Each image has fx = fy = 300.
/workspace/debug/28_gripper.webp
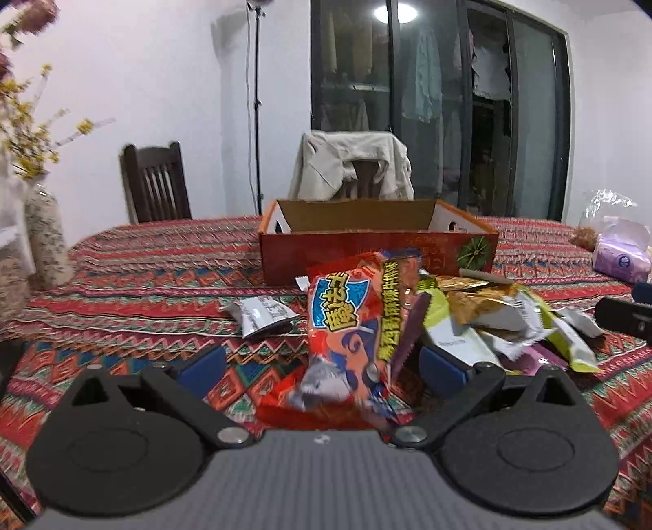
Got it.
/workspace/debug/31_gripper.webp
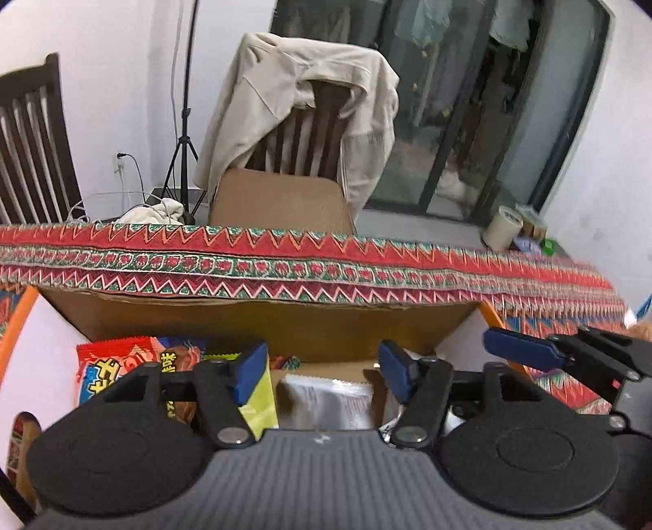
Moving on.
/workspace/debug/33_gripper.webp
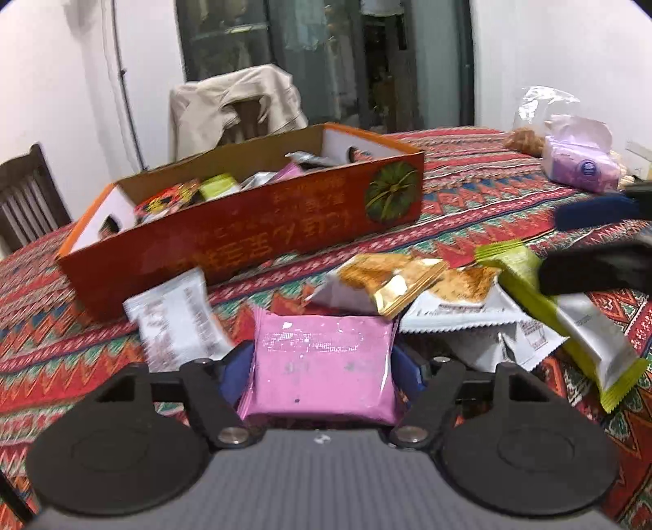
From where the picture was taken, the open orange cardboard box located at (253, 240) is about 22.9cm away.
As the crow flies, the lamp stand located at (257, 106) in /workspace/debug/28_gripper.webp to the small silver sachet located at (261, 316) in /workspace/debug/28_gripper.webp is 161.3cm.
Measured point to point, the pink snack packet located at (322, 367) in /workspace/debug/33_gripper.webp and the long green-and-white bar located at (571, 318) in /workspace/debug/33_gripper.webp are 15.0cm apart.
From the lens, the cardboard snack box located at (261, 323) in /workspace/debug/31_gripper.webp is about 18.0cm away.
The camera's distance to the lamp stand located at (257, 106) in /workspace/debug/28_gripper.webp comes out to 152.5cm.
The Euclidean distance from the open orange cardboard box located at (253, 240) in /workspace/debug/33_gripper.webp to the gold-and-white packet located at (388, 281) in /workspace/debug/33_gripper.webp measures 11.3cm.
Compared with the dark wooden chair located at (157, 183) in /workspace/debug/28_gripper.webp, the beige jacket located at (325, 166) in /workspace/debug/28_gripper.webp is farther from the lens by 37.0cm.
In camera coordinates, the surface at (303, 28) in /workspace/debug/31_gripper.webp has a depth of 142.4cm.
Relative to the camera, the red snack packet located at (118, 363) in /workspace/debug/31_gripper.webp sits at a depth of 15.3cm.
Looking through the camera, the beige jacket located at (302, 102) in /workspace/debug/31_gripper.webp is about 79.3cm away.
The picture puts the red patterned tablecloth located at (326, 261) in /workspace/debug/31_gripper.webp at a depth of 31.2cm.
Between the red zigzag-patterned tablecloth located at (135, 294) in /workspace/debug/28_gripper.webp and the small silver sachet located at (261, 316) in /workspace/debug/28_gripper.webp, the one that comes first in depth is the small silver sachet.
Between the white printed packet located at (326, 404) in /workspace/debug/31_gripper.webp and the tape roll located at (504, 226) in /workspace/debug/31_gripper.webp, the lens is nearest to the white printed packet.
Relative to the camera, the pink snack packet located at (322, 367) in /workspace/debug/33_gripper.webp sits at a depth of 12.9cm.
